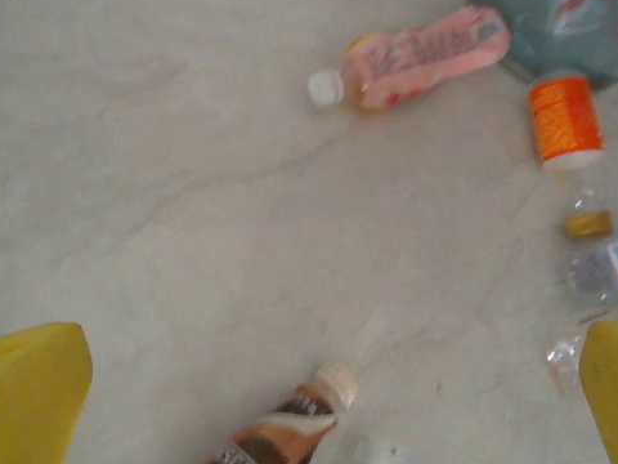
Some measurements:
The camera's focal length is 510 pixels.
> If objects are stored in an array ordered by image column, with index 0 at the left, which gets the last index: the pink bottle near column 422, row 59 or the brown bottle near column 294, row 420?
the pink bottle
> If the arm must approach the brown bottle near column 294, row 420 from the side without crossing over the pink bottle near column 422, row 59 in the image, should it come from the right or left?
left
